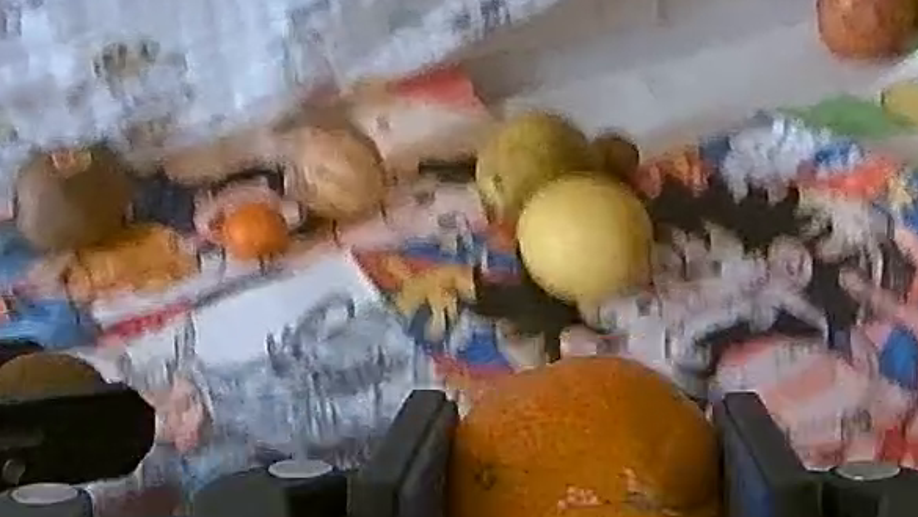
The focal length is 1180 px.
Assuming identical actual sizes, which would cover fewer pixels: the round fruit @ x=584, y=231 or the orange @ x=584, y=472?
the round fruit
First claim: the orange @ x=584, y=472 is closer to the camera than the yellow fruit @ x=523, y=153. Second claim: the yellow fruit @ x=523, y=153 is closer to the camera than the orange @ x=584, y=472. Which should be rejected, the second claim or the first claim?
the second claim
